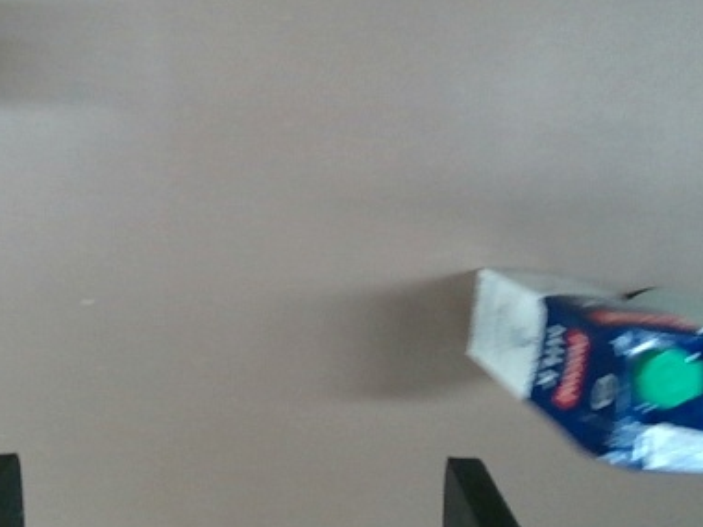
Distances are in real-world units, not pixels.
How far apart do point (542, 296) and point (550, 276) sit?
0.106 m

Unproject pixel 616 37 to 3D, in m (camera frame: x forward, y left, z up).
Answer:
(0.572, -0.205, 0.176)

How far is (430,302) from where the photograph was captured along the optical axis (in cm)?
58.4

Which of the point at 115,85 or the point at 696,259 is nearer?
the point at 115,85

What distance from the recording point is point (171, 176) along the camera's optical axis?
0.532m

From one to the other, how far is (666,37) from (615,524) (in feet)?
1.335

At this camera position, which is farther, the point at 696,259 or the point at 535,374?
the point at 696,259

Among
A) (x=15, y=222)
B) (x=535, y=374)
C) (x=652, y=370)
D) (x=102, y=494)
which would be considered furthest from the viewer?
(x=102, y=494)

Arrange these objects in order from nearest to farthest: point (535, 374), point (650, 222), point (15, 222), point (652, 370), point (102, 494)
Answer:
1. point (652, 370)
2. point (535, 374)
3. point (15, 222)
4. point (102, 494)
5. point (650, 222)

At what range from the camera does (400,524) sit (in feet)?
2.015

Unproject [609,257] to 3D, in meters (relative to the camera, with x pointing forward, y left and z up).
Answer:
(0.603, -0.207, 0.005)

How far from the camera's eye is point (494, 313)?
1.822 feet

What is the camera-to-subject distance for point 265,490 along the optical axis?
0.589 m

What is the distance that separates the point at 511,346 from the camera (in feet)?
1.722

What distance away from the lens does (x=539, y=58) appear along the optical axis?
0.564 metres

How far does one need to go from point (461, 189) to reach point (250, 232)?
0.553ft

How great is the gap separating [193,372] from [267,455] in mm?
92

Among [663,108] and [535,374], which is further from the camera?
[663,108]

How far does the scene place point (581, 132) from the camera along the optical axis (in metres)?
0.580

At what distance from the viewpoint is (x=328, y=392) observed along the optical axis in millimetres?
583

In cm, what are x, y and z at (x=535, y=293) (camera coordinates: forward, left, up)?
(50.2, -12.3, -2.0)

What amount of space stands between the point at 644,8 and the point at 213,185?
1.188 ft

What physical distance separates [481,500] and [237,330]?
44.1 cm
